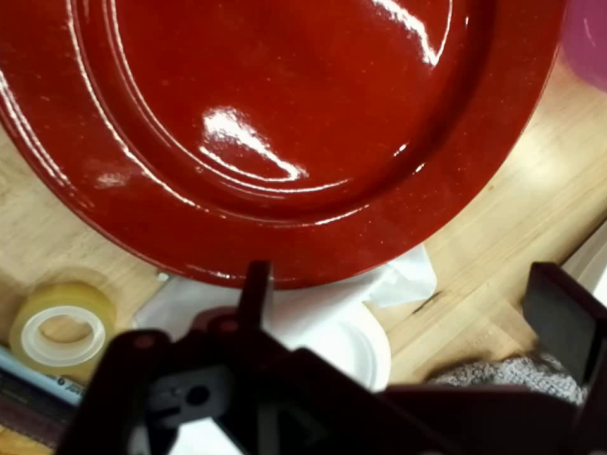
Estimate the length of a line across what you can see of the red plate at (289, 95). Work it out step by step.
True span ≈ 23.2 cm
Edges: (14, 144), (514, 144)
Span in the image = 514 − 14 = 500 px
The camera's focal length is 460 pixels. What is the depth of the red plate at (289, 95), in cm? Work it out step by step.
Depth = focal length × true span ÷ span in the image = 460 × 23.2 ÷ 500 = 21.3 cm
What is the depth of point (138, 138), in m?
0.195
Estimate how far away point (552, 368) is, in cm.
37.7
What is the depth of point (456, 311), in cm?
33.9
